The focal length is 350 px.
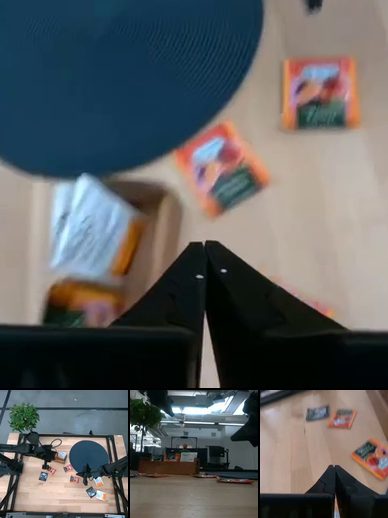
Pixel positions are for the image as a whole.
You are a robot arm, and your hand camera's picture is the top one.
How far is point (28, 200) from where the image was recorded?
34.9cm

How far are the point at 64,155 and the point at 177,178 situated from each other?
12.5 cm

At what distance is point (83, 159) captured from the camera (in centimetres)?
35.3

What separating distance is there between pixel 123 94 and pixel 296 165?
192 mm

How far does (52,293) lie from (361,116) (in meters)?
0.302

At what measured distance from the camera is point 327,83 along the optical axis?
0.342 metres

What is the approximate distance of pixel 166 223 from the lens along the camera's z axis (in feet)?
0.912

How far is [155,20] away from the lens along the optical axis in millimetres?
392

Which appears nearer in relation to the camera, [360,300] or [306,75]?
[360,300]

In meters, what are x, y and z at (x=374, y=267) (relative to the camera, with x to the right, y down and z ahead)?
(0.144, 0.059, 0.291)

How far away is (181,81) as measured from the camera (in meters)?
0.364

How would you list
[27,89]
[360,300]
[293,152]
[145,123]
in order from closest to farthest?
[360,300]
[293,152]
[145,123]
[27,89]

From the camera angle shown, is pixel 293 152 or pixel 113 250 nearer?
pixel 113 250

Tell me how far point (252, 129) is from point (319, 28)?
129 millimetres

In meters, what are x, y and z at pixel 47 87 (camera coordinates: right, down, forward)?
(-0.167, -0.123, 0.386)

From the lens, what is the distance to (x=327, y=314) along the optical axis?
285mm

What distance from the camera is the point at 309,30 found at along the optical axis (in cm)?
36.3
